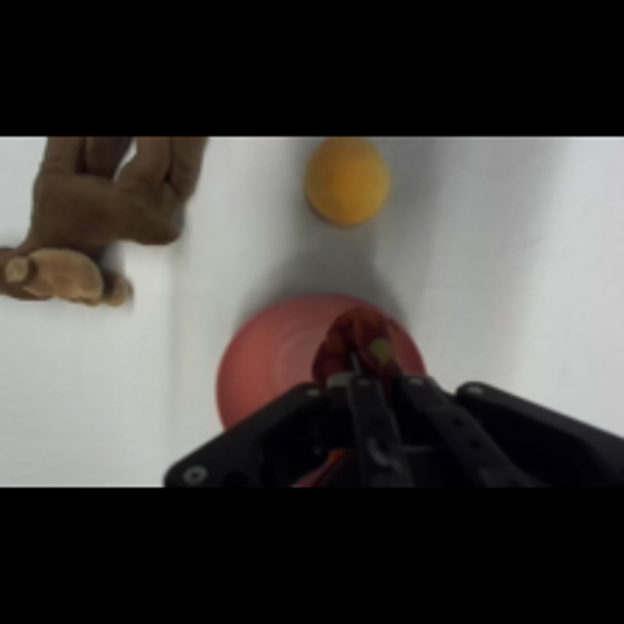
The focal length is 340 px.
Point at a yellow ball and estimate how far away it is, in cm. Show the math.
Pixel: (346, 179)
Opposite edges: (307, 181), (388, 181)
Size in pixels = 388 - 307 = 81 px
Real size ≈ 6.1 cm
Distance = focal length × real size / size in pixels = 340 × 6.1 / 81 = 25.6 cm
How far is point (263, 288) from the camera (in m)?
0.320
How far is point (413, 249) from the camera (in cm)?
31.1
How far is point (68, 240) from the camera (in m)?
0.267
